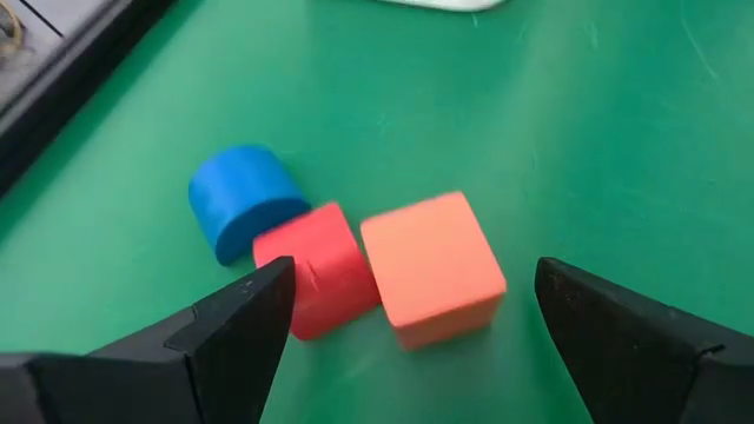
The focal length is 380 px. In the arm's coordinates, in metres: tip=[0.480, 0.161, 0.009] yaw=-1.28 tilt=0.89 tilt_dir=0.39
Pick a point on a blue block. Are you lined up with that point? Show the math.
Blue block: at (242, 201)
Spot straight below the gripper: (415, 282)
Error right in the picture ~ -0.052 m
Error up in the picture ~ 0.025 m
Picture right, in the arm's axes = (cos(yaw), sin(yaw)) = (cos(-1.28), sin(-1.28)) = (0.287, -0.958)
Picture up, in the arm's axes = (-sin(yaw), cos(yaw)) = (0.958, 0.287)
Move = error right * picture right + error up * picture up = -0.052 * (0.287, -0.958) + 0.025 * (0.958, 0.287) = (0.009, 0.057) m
Target = tip + move = (0.480, 0.161) + (0.009, 0.057) = (0.489, 0.218) m
Length of the move = sqrt(0.009**2 + 0.057**2) = 0.058 m
Lined up (within 0.02 m)? 0.058 >= 0.02, so no
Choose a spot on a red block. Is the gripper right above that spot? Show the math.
Red block: at (313, 270)
Spot straight below the gripper: (415, 282)
Error right in the picture ~ -0.027 m
Error up in the picture ~ 0.001 m
Picture right, in the arm's axes = (cos(yaw), sin(yaw)) = (cos(-1.28), sin(-1.28)) = (0.287, -0.958)
Picture up, in the arm's axes = (-sin(yaw), cos(yaw)) = (0.958, 0.287)
Move = error right * picture right + error up * picture up = -0.027 * (0.287, -0.958) + 0.001 * (0.958, 0.287) = (-0.007, 0.026) m
Target = tip + move = (0.480, 0.161) + (-0.007, 0.026) = (0.473, 0.187) m
Length of the move = sqrt((-0.007)**2 + 0.026**2) = 0.027 m
Lined up (within 0.02 m)? 0.027 >= 0.02, so no
